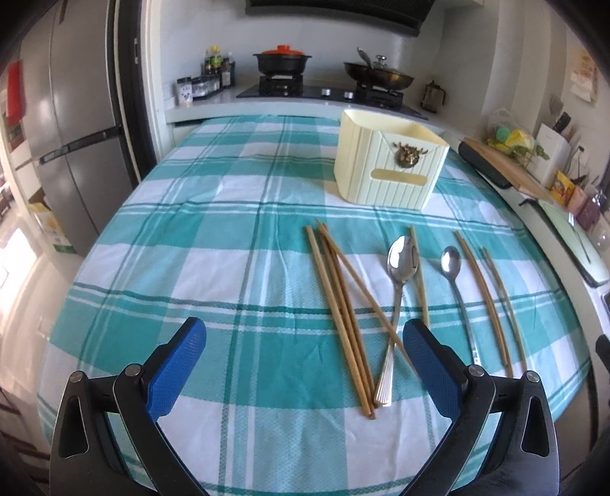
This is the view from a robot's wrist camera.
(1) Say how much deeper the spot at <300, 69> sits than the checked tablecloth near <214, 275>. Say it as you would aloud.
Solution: fifty-three centimetres
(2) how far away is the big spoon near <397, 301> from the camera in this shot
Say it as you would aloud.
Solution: twenty-four centimetres
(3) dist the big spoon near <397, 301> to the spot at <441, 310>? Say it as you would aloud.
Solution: six centimetres
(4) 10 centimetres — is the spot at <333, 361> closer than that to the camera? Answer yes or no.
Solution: no
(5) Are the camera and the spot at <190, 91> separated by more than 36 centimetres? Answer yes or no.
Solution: yes
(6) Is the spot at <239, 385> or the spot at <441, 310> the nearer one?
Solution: the spot at <239, 385>
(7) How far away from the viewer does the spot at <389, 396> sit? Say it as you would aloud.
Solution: sixteen centimetres
